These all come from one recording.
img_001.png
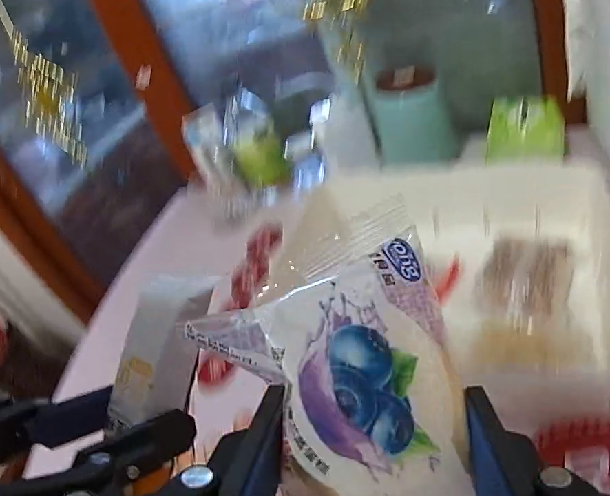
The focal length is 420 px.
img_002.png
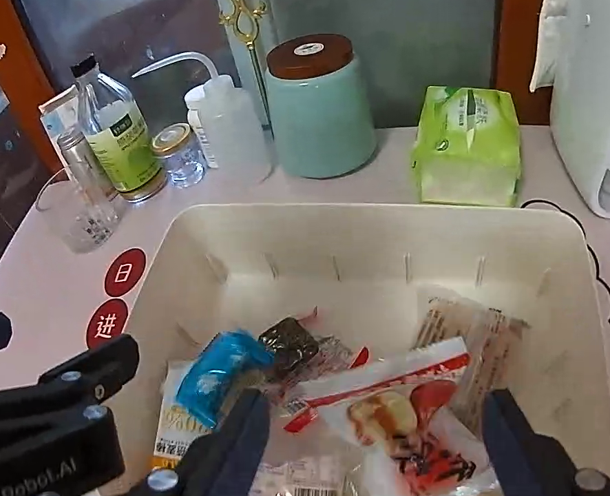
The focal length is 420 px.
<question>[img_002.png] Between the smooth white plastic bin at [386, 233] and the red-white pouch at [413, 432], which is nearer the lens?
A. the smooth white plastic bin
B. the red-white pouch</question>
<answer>B. the red-white pouch</answer>
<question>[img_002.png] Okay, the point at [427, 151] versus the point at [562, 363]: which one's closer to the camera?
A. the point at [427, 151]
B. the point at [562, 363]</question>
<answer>B. the point at [562, 363]</answer>
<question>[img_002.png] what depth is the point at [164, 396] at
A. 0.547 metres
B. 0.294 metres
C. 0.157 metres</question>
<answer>B. 0.294 metres</answer>
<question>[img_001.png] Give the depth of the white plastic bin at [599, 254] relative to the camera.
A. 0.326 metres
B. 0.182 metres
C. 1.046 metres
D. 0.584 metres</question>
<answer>A. 0.326 metres</answer>
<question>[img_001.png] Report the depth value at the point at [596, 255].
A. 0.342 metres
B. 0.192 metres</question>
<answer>A. 0.342 metres</answer>
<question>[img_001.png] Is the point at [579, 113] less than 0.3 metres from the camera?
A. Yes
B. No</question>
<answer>B. No</answer>
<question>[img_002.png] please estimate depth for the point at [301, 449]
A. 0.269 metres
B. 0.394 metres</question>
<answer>A. 0.269 metres</answer>
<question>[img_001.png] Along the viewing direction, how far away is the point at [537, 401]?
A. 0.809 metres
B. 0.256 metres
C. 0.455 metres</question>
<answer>B. 0.256 metres</answer>
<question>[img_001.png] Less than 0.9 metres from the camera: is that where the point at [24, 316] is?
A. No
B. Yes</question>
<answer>A. No</answer>
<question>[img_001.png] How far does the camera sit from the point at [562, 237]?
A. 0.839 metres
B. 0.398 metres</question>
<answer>B. 0.398 metres</answer>
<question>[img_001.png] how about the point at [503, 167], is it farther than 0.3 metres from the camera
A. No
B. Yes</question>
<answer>B. Yes</answer>
